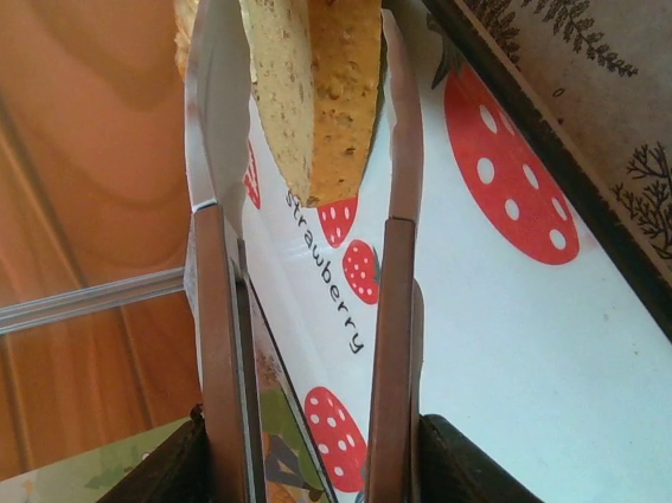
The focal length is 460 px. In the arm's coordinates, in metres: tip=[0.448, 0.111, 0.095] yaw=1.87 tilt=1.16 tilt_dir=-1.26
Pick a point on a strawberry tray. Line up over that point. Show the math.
Strawberry tray: at (539, 352)
Spot straight below the gripper: (579, 345)
Error right in the image ≈ -0.010 m
Error up in the image ≈ -0.009 m
Image right, in the arm's axes = (cos(yaw), sin(yaw)) = (cos(1.87), sin(1.87)) = (-0.295, 0.956)
Image up, in the arm's axes = (-sin(yaw), cos(yaw)) = (-0.956, -0.295)
Move = error right * image right + error up * image up = -0.010 * (-0.295, 0.956) + (-0.009) * (-0.956, -0.295) = (0.012, -0.007) m
New position = tip + move = (0.448, 0.111) + (0.012, -0.007) = (0.460, 0.104) m
Distance to move = sqrt(0.012^2 + (-0.007)^2) = 0.014 m
Lined up already (within 0.02 m)? 0.014 < 0.02, so yes
